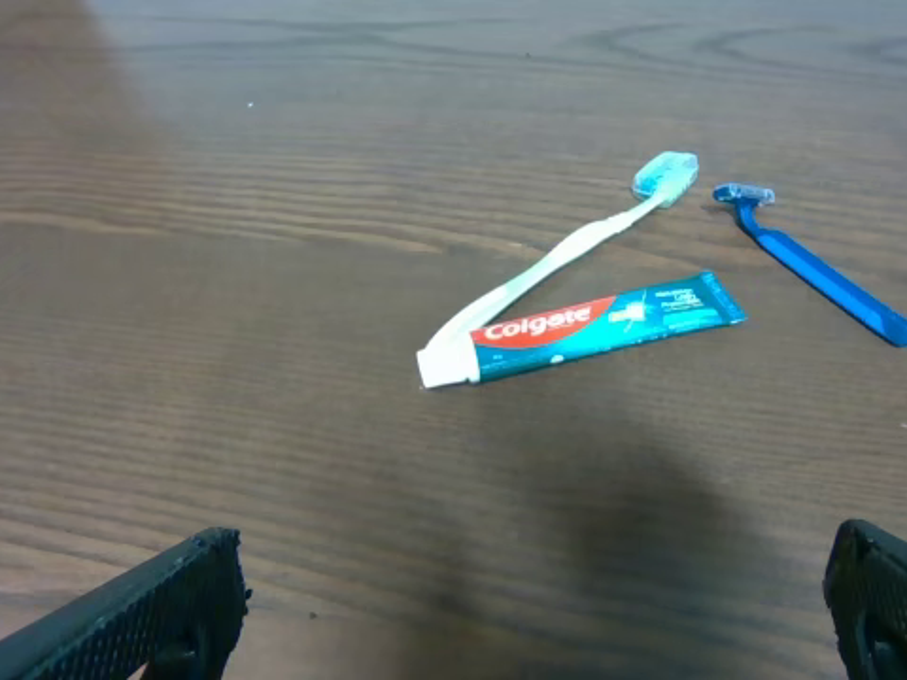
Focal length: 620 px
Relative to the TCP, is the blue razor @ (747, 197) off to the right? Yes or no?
yes
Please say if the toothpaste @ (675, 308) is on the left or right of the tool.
right
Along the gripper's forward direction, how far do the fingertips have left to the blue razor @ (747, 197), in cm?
~25.4 cm
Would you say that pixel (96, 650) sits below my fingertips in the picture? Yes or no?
yes
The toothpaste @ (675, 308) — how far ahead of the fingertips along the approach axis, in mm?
~182 mm
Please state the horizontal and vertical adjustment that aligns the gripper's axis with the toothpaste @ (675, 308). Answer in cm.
right 6.9 cm / down 3.6 cm
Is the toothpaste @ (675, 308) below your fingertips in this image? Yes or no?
no
